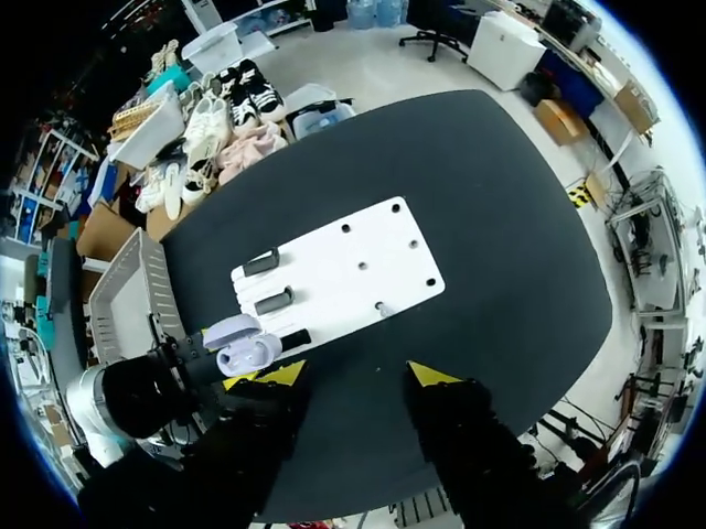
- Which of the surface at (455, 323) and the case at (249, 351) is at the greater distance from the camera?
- The surface at (455, 323)
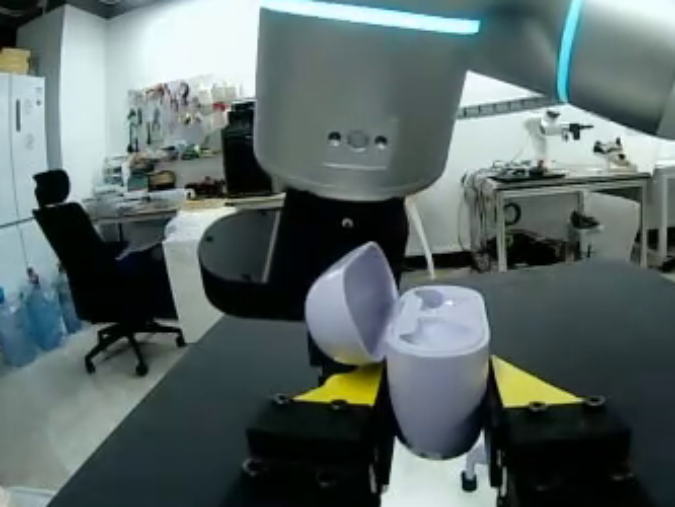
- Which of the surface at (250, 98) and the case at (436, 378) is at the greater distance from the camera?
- The surface at (250, 98)
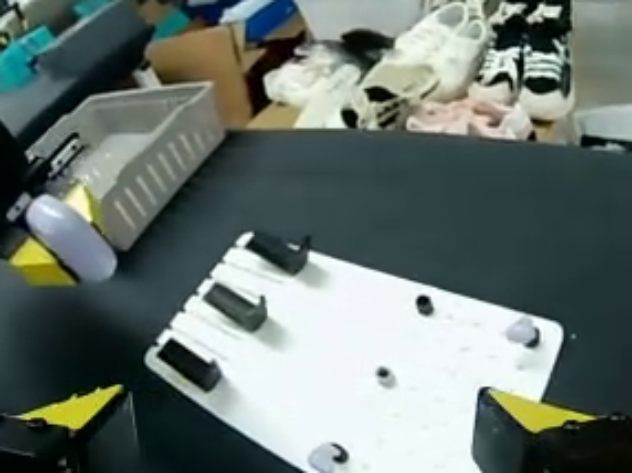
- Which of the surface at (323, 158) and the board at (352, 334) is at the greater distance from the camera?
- The surface at (323, 158)
